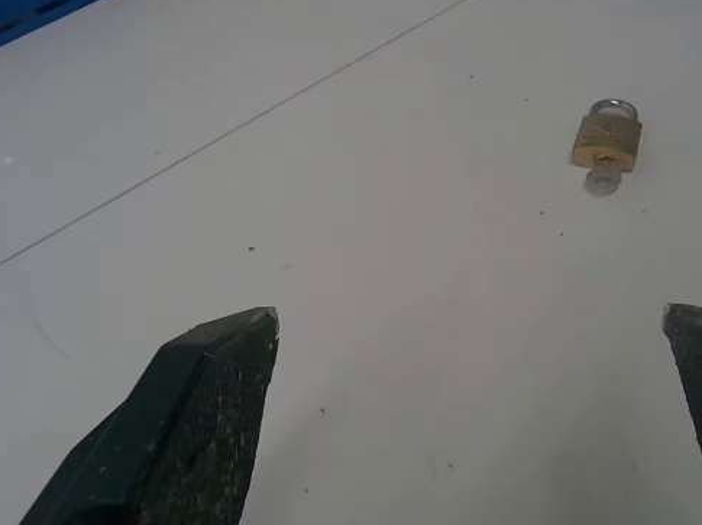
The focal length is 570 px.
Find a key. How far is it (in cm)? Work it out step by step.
Location: (605, 182)
Endpoints: (584, 181), (618, 185)
Apparent size = √((618 − 584)² + (185 − 181)²) = 34 px
Real size ≈ 1.3 cm
Depth = focal length × real size / apparent size = 570 × 1.3 / 34 = 21.8 cm
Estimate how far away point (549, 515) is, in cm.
13.0
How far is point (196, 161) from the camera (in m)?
0.25
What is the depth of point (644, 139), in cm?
22.8
